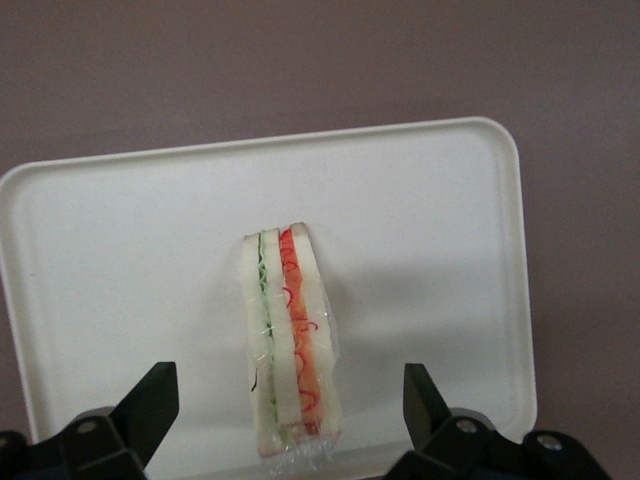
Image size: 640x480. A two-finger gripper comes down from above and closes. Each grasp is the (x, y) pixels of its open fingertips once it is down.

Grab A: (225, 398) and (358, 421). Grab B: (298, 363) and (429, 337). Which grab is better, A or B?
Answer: A

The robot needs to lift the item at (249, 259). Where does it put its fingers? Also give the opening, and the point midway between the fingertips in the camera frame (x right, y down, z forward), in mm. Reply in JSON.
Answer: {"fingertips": [[223, 370], [358, 350]], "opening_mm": 80, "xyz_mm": [-18, 68, 228]}

